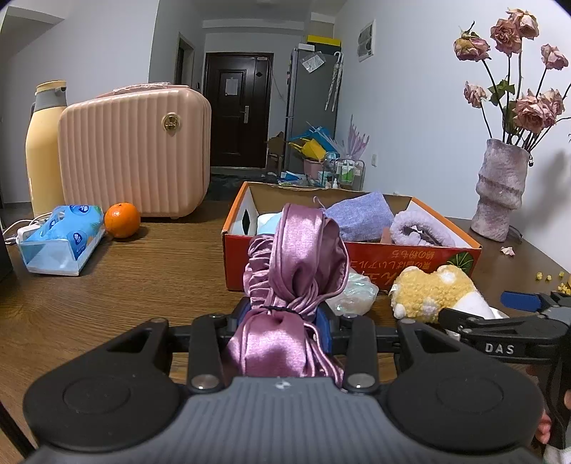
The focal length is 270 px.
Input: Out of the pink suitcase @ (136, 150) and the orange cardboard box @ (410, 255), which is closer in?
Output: The orange cardboard box.
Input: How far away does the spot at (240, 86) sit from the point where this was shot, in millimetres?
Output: Roughly 4026 millimetres.
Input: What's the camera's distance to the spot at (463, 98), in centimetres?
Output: Roughly 81.8 centimetres.
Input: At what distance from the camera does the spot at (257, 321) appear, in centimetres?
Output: Roughly 10.6 centimetres.
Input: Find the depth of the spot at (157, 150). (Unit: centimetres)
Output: Roughly 38.9 centimetres.
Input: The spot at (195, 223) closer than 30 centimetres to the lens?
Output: Nope.
